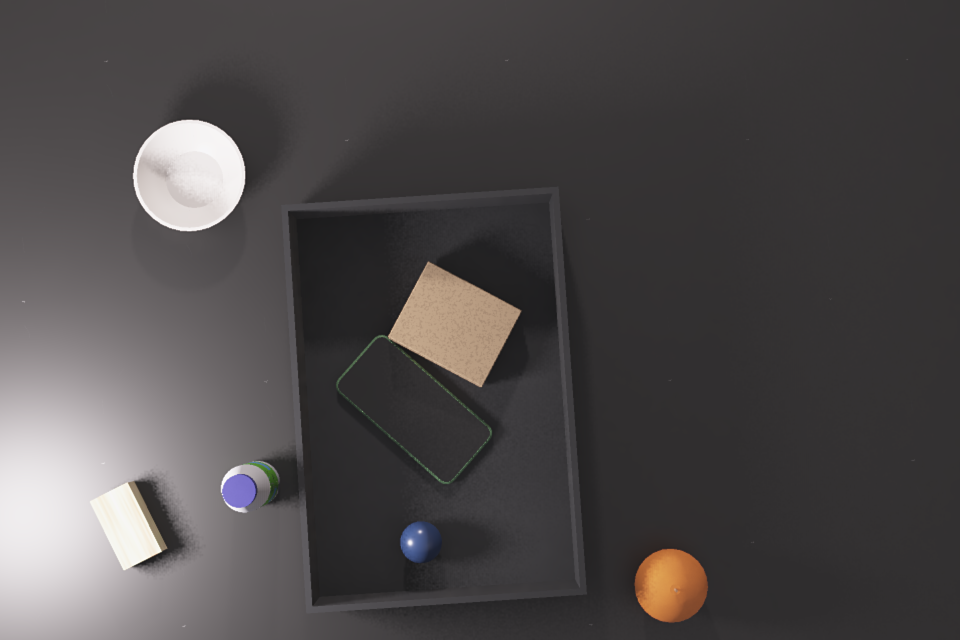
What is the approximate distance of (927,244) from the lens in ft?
5.18

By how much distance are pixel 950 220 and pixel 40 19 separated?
91.8 centimetres

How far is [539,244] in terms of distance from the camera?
157.4 centimetres

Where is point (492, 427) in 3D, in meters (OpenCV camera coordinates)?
(0.012, 0.105, 1.566)

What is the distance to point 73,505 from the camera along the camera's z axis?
156.4 cm

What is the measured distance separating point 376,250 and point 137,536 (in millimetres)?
357

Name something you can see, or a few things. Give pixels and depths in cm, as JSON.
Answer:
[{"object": "phone", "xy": [414, 409], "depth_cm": 155.8}, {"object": "bottle", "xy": [250, 486], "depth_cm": 143.9}]

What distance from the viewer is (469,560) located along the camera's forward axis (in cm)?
156.0

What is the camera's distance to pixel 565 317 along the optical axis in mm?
1499

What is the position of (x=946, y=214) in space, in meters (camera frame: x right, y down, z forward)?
(0.458, -0.104, 1.580)

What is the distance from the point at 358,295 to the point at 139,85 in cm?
30.0

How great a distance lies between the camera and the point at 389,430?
1557 mm

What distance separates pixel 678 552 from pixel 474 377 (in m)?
0.26

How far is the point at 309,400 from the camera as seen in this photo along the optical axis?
1.57 metres

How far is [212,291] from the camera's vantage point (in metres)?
1.57
